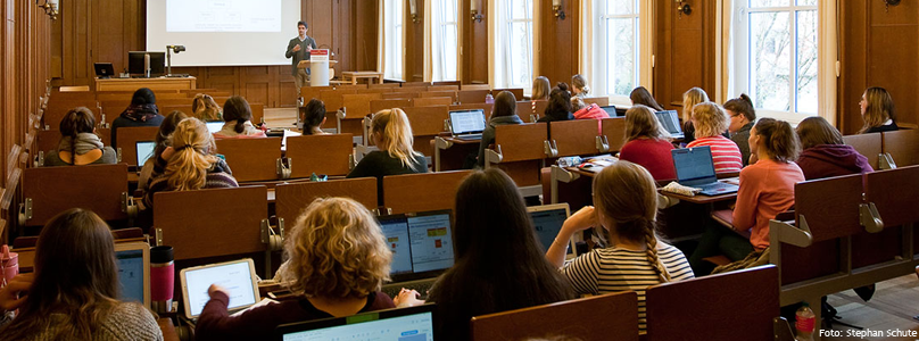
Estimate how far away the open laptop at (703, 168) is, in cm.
480.9
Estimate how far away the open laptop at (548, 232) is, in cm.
317.4
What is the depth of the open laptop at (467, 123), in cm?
767.2
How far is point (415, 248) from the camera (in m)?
3.031
